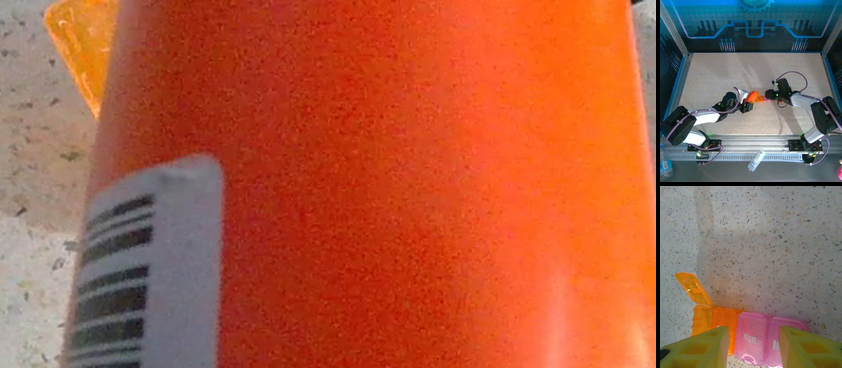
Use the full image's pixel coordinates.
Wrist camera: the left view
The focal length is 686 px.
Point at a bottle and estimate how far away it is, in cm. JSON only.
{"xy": [395, 174], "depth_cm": 4.6}
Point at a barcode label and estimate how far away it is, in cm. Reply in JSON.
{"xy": [134, 366], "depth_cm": 4.7}
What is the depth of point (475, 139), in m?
0.048
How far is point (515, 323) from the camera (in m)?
0.045
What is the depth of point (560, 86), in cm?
5.2
